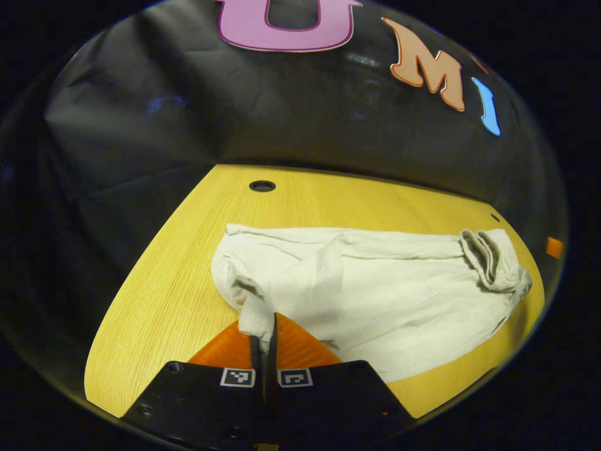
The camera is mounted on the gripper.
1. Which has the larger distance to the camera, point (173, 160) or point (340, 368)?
point (173, 160)
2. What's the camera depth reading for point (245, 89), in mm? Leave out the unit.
305
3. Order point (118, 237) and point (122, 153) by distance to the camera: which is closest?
point (122, 153)
